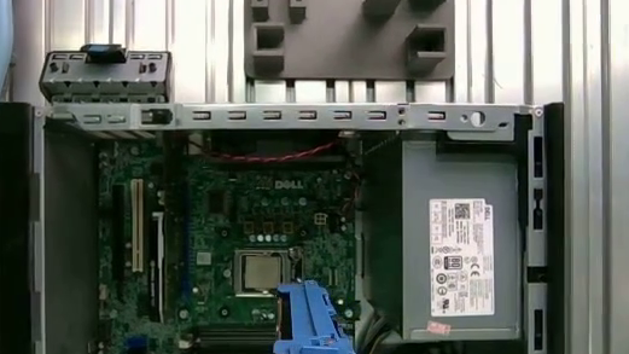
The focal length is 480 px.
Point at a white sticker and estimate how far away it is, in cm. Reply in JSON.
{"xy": [460, 222], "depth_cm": 31.5}
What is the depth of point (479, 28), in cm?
47.6
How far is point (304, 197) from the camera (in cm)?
45.0
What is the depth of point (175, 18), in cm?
46.9
